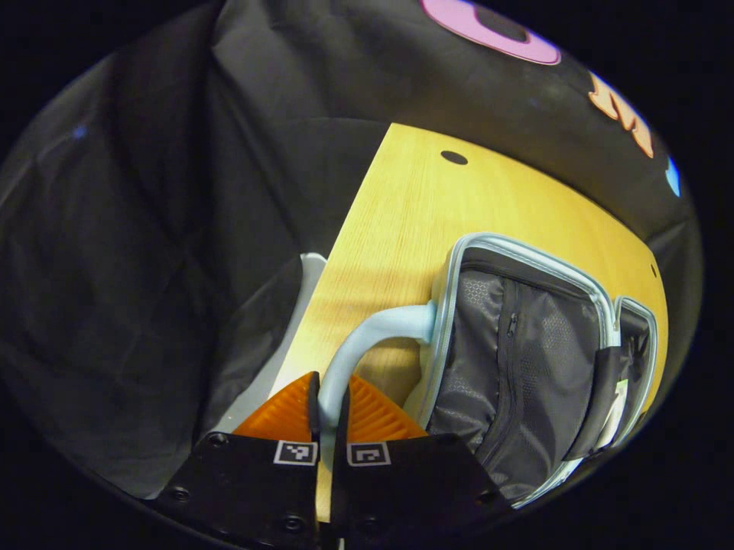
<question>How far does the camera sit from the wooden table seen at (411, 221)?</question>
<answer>About 11.1 inches</answer>
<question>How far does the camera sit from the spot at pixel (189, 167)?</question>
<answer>About 12.1 inches</answer>
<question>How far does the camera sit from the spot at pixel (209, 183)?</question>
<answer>About 14.9 inches</answer>
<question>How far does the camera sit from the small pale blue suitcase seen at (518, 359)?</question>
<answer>About 7.1 inches</answer>
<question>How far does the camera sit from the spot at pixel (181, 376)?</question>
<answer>About 15.3 inches</answer>
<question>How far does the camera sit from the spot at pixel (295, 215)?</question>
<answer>About 26.7 inches</answer>
